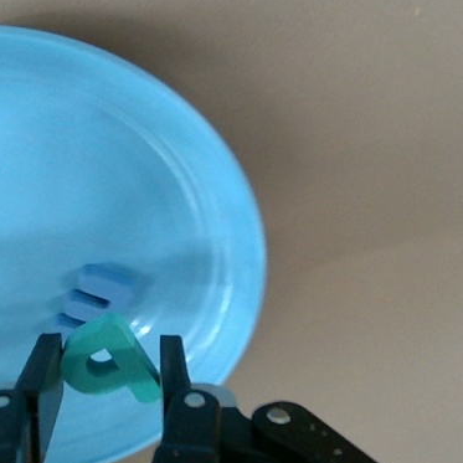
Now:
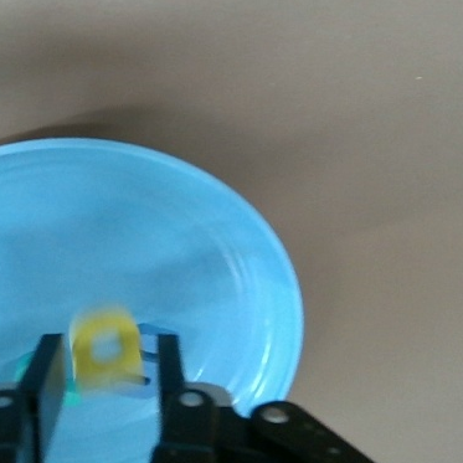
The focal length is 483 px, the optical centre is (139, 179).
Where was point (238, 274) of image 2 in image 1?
[200, 215]
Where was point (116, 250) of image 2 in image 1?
[65, 175]
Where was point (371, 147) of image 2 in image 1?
[358, 86]
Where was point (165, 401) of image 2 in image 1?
on the gripper
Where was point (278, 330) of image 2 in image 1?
[239, 281]
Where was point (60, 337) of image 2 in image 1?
on the gripper
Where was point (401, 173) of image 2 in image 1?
[389, 120]
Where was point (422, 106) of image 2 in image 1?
[419, 44]
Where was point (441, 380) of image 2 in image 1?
[413, 358]
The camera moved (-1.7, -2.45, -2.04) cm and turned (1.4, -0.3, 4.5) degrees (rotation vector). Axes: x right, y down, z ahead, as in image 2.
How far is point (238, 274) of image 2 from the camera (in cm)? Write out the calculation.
Match in image 1: (200, 215)
Lens distortion: small
Without the rotation = (200, 215) rotated by (-1.4, 0.3, -4.5) degrees = (206, 222)
Parallax in y = 222 - 274 = -52 px
Pixels from centre = 222 - 179 = 43 px
Depth = (focal length * move down - pixels from centre * move ahead) / parallax = (483 * (-2.45) - 43 * (-2.04)) / (-52) = (-1183.35 - (-87.72)) / (-52) = -1095.63 / (-52) = 21.1 cm
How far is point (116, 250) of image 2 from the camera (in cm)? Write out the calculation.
Match in image 1: (65, 175)
Lens distortion: small
Without the rotation = (65, 175) rotated by (-1.4, 0.3, -4.5) degrees = (68, 193)
Parallax in y = 193 - 250 = -57 px
Pixels from centre = 193 - 179 = 14 px
Depth = (focal length * move down - pixels from centre * move ahead) / parallax = (483 * (-2.45) - 14 * (-2.04)) / (-57) = (-1183.35 - (-28.56)) / (-57) = -1154.79 / (-57) = 20.3 cm
